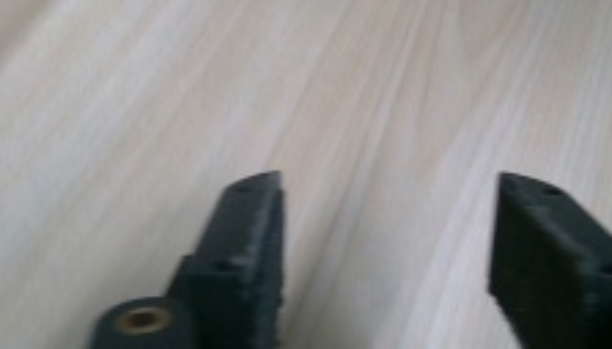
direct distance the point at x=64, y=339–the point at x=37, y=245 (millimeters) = 21
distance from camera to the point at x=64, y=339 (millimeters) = 123
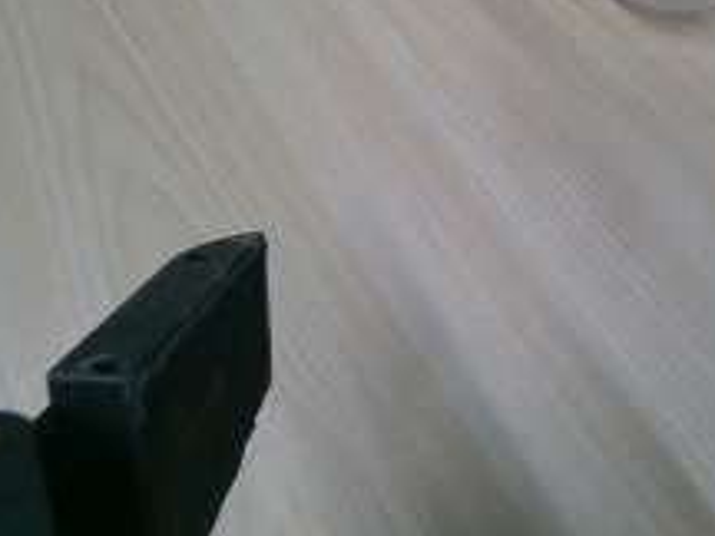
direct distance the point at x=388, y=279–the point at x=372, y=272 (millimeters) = 4
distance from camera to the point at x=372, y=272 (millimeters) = 158
